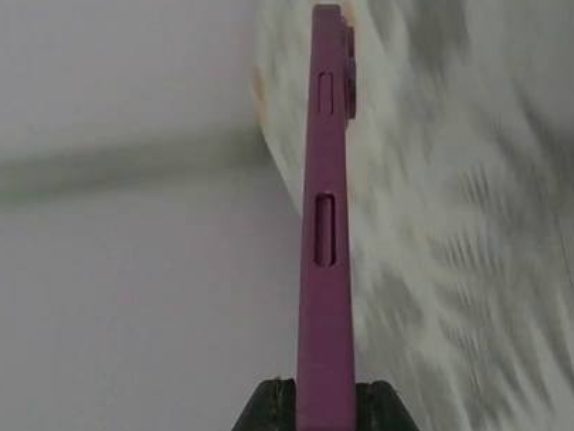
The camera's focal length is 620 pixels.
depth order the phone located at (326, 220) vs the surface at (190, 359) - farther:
surface at (190, 359)
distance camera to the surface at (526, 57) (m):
0.206
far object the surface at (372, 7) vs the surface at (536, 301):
surface at (372, 7)
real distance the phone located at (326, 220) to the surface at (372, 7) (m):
0.233
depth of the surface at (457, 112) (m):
0.250
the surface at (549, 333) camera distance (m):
0.220
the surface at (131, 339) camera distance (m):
0.442
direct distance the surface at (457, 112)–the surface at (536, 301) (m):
0.082
